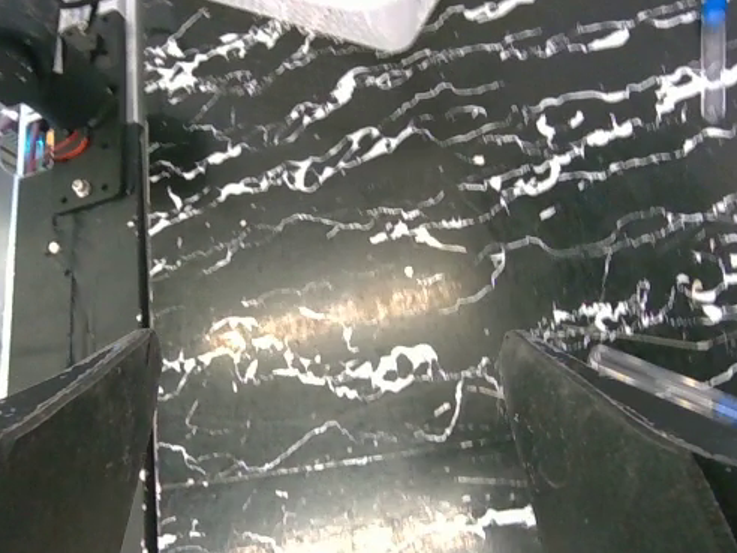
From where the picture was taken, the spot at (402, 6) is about 0.37 m away.
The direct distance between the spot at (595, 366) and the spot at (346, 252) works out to 0.17 m.
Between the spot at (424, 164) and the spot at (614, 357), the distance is 0.18 m.
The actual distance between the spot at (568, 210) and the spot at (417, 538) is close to 0.22 m.
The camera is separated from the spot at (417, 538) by 0.34 m.
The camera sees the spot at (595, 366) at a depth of 0.34 m.
